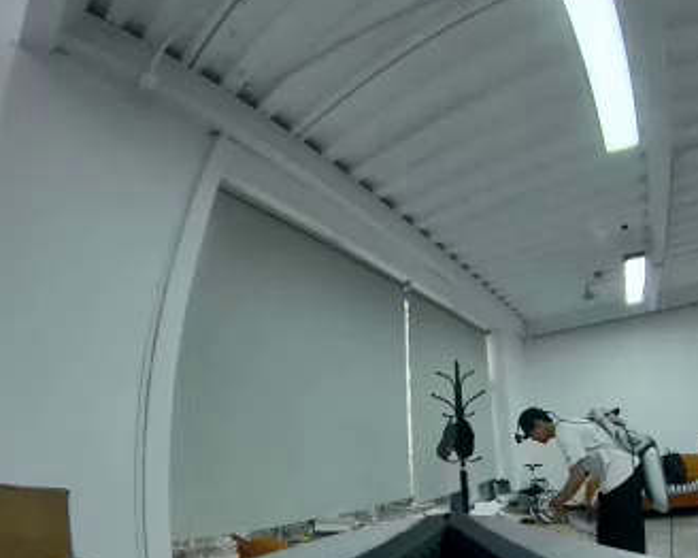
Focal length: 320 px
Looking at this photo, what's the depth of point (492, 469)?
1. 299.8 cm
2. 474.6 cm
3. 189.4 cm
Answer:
1. 299.8 cm
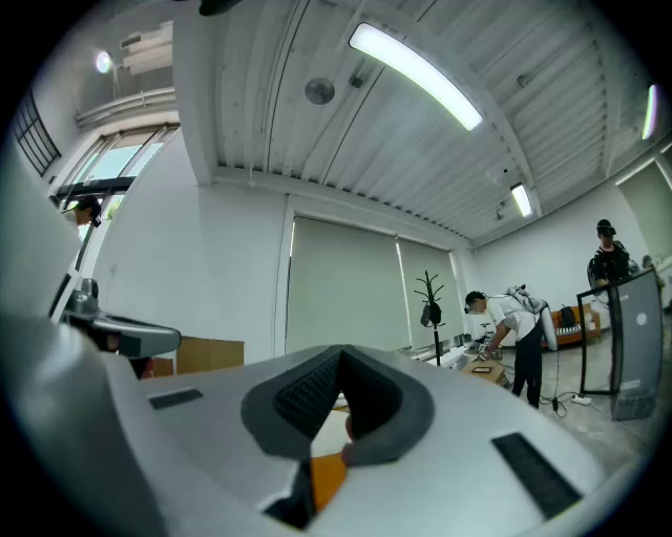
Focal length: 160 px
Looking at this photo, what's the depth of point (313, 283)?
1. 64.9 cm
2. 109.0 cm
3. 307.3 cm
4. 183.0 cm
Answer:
4. 183.0 cm
